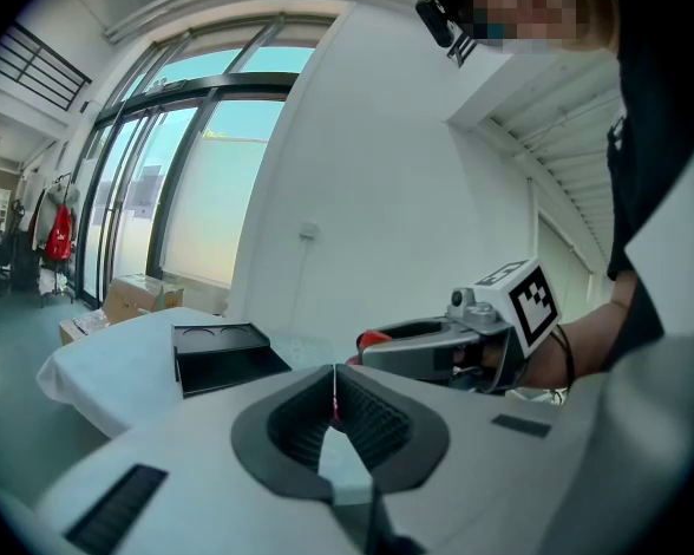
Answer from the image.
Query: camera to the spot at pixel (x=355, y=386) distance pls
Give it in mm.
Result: About 82 mm.
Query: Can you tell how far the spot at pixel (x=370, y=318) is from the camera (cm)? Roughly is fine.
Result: About 102 cm.
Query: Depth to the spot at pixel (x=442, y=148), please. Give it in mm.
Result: About 1064 mm.
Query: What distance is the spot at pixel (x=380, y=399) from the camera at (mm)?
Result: About 66 mm.
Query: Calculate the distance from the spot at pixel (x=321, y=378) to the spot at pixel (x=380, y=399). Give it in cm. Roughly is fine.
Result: About 4 cm.
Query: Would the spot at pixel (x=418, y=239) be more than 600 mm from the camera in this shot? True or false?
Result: True.
